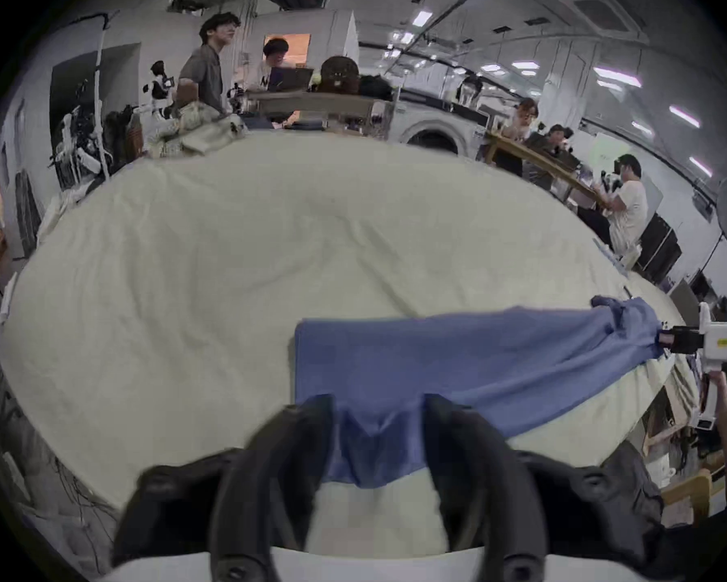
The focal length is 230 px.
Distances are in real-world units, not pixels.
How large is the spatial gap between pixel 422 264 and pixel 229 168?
0.457 meters

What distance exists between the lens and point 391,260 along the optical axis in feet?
0.882

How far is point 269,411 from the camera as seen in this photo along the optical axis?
13.8cm

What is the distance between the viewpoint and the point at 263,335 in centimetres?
17.7

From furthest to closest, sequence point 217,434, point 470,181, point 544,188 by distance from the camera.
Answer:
point 544,188 → point 470,181 → point 217,434

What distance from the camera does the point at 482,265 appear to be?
0.978 feet

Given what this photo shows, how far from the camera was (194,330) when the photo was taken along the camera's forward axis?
16.5cm

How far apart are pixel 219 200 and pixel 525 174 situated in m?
2.736

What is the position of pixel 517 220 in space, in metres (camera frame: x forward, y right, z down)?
(0.474, 0.380, -0.178)

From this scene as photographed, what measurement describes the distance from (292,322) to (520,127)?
7.571ft

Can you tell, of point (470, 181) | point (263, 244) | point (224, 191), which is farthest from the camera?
point (470, 181)

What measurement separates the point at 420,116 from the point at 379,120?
0.825ft

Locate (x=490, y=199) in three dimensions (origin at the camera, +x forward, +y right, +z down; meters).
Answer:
(0.531, 0.337, -0.248)

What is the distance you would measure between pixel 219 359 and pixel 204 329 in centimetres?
3.4

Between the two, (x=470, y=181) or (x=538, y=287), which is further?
(x=470, y=181)

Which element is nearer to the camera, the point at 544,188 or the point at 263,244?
the point at 263,244

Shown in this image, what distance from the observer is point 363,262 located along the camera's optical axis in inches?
10.15

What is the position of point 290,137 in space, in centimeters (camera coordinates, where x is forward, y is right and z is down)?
(69.6, -27.1, -55.6)

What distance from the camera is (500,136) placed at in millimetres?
1114

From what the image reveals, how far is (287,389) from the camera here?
0.152 metres

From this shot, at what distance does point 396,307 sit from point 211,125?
0.862 metres

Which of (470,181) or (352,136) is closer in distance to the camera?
(470,181)

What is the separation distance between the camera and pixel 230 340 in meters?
0.167
